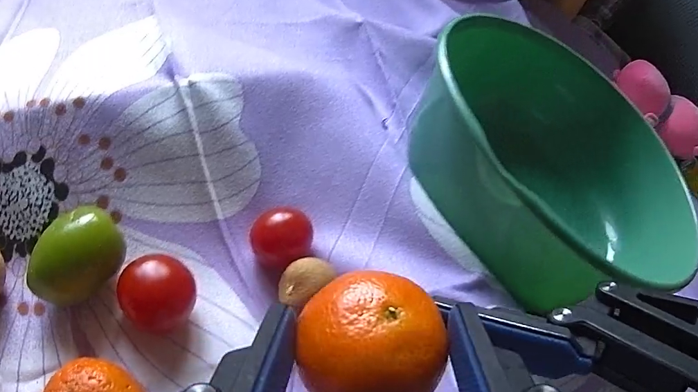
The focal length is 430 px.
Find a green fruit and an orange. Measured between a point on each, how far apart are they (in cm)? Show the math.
Green fruit: at (82, 247), depth ≈ 13.0 cm
Orange: at (370, 335), depth ≈ 10.5 cm
Gap across the image ≈ 10.9 cm
Depth gap = 13.0 − 10.5 = 2.5 cm
Total distance = √(gap across the image² + depth gap²) = √(10.9² + 2.5²) = 11.2 cm
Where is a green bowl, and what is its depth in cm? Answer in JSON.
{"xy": [532, 154], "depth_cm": 31.4}
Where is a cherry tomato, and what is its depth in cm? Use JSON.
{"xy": [154, 285], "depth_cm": 13.8}
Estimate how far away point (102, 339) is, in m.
0.14
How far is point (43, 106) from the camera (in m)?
0.15
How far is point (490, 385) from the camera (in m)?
0.08
